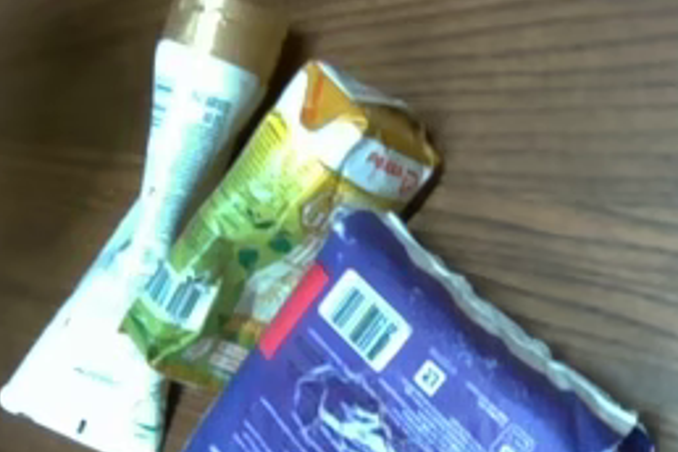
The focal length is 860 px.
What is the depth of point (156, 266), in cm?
32.3
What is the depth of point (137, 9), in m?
0.424
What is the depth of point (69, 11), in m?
0.448
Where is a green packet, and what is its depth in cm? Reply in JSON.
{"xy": [340, 153], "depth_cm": 29.8}
